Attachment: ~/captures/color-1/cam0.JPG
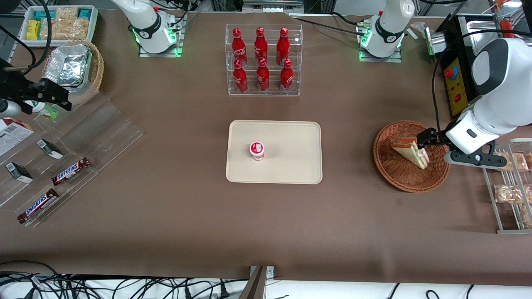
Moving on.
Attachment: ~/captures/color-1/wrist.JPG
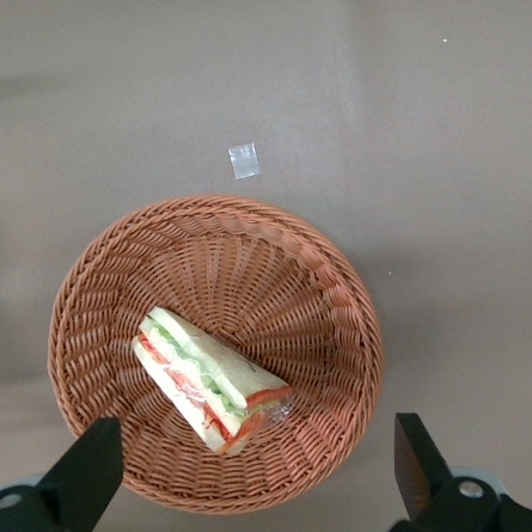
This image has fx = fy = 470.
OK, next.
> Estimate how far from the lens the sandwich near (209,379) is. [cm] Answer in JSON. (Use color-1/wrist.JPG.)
{"value_cm": 36.4}
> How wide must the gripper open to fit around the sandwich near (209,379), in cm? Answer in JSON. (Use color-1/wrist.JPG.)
{"value_cm": 7.3}
